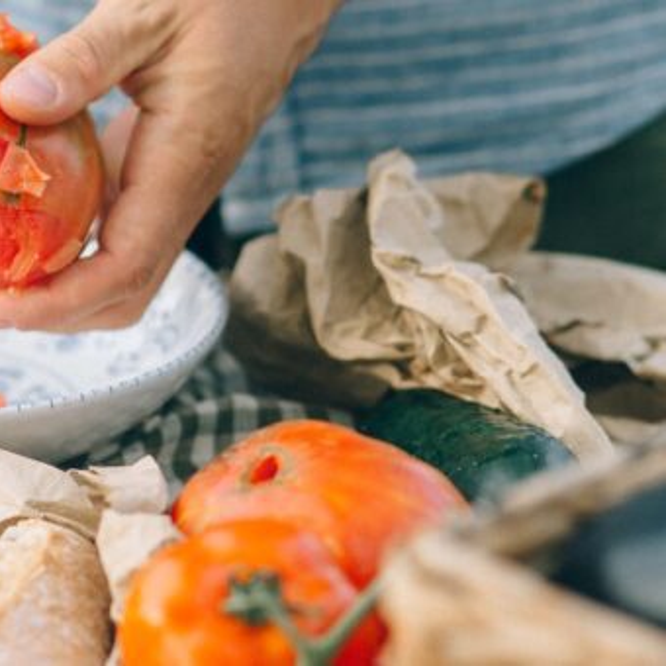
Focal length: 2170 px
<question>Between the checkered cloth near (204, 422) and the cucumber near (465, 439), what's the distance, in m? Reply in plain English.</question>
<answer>The segment joining the checkered cloth near (204, 422) and the cucumber near (465, 439) has a length of 0.128 m.</answer>
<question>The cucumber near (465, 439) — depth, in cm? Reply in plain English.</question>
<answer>The camera sees the cucumber near (465, 439) at a depth of 82.0 cm.</answer>
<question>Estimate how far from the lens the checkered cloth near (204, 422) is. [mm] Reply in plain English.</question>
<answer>The checkered cloth near (204, 422) lies at roughly 904 mm from the camera.</answer>
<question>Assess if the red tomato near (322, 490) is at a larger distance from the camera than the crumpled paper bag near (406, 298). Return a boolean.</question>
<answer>false</answer>
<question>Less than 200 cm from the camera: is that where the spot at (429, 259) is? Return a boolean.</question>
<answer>true</answer>
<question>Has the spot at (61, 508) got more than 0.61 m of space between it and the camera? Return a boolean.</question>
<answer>true</answer>
